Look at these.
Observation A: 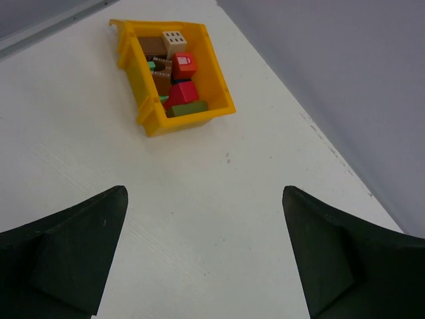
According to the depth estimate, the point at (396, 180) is 0.63 m from the camera.
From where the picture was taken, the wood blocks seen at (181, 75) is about 0.39 m away.
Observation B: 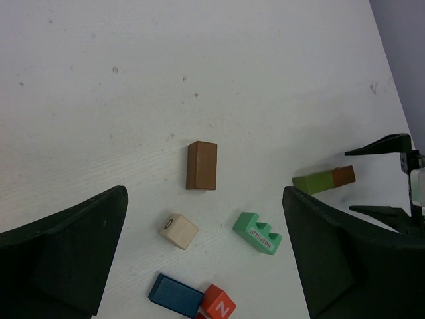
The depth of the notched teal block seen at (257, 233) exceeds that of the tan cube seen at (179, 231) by 0.05 m.
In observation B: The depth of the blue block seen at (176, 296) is 0.30 m.
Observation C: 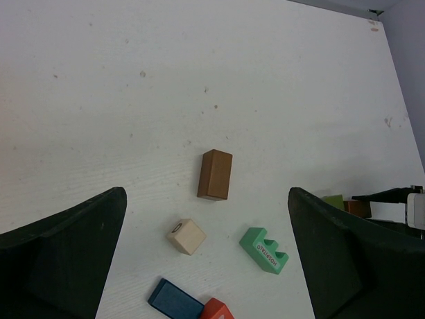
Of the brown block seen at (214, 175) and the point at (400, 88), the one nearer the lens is the brown block seen at (214, 175).
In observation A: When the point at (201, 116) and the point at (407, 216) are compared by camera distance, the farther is the point at (407, 216).
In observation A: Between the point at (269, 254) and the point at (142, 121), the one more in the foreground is the point at (142, 121).
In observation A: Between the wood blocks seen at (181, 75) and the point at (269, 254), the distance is 0.33 m.
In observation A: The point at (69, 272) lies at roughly 0.09 m from the camera.
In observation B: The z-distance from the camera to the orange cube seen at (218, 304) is 0.30 m.
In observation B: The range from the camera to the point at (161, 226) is 0.32 m.
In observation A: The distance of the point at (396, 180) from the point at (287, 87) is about 0.36 m.
